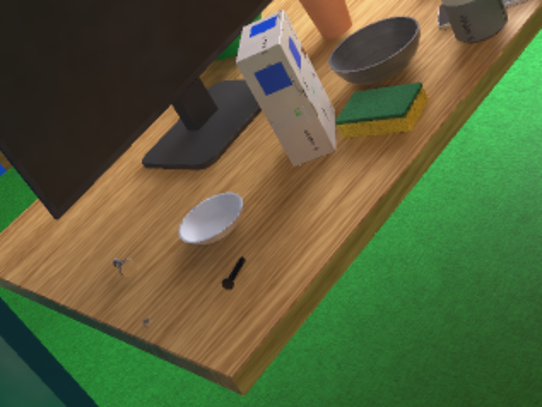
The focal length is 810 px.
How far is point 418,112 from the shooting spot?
3.340 ft

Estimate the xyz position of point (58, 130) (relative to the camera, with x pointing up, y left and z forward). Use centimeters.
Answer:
(9.8, 28.4, 108.6)

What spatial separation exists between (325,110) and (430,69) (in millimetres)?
155

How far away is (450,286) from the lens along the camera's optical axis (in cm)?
180.6

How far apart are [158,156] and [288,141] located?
298 mm

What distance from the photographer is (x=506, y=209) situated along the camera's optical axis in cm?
191.7

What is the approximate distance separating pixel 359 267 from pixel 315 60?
0.815 m

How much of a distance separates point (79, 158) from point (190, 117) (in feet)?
0.710

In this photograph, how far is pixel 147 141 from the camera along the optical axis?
1361 millimetres

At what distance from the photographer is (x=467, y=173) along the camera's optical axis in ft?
6.866

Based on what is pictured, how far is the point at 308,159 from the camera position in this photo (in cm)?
106.2

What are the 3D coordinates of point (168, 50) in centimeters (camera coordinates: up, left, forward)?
(22.8, 15.3, 121.1)

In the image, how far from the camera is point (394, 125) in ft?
3.315

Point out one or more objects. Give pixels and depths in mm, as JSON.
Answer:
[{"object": "bowl", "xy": [375, 50], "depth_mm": 1194}, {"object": "sponge", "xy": [382, 110], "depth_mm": 1020}]

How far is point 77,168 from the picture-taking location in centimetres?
111.0
